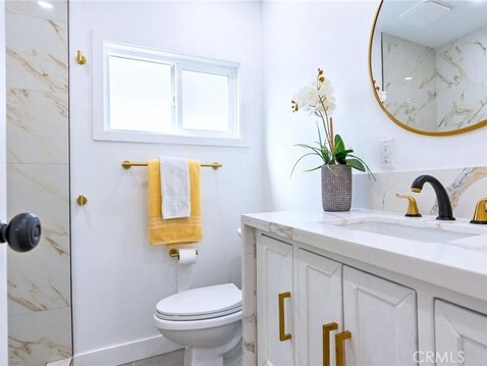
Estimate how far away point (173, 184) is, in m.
1.759
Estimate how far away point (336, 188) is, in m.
1.179
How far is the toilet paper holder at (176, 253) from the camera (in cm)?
182.1
